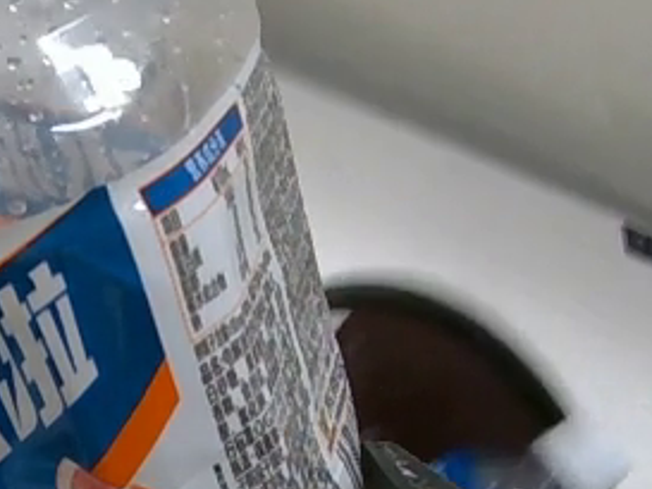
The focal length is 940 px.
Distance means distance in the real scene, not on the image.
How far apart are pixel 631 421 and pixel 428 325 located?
50.4 cm

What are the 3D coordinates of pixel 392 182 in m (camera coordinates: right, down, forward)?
(0.051, -0.048, 0.786)

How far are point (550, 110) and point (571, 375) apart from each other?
0.238m

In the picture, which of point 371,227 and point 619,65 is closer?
point 371,227

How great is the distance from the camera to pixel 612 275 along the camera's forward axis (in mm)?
902

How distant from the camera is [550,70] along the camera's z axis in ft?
2.767

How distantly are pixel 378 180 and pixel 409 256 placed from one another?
0.067 metres

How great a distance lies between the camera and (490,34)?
804 millimetres

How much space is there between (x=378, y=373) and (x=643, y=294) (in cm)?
59.5

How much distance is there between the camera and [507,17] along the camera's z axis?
79.0 centimetres

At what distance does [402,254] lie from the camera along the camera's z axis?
2.473ft

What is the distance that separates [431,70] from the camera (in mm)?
835

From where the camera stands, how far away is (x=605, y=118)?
0.899m

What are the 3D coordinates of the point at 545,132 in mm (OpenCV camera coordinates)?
(193, -98, 911)

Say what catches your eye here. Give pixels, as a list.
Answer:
- clear grapefruit-label bottle (32, 399)

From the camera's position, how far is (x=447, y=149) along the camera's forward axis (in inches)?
33.30
